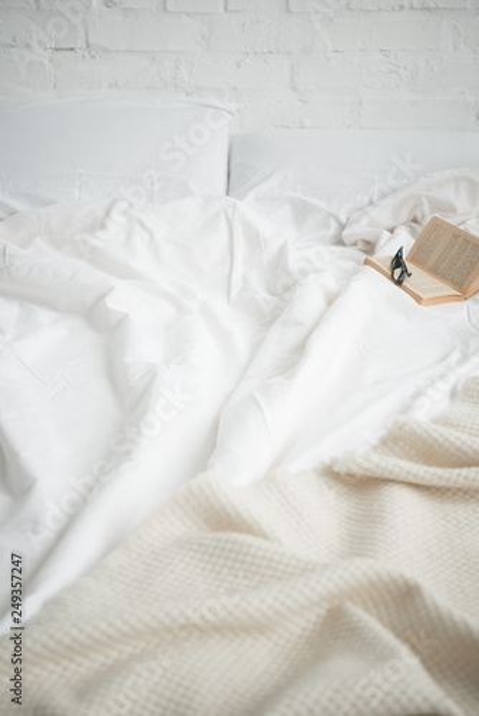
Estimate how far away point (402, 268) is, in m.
1.33
